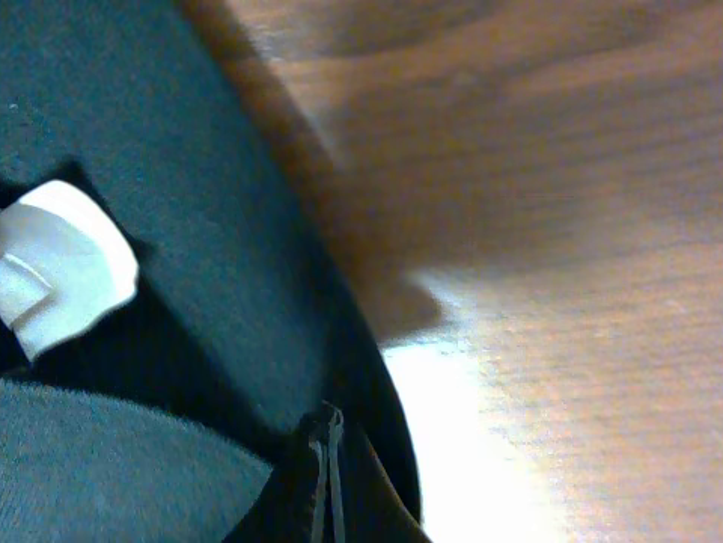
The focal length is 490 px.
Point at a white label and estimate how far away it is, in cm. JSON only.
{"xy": [54, 270], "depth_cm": 9.7}
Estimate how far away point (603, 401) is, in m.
0.119
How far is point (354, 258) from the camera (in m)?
0.114
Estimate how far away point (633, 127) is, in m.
0.095
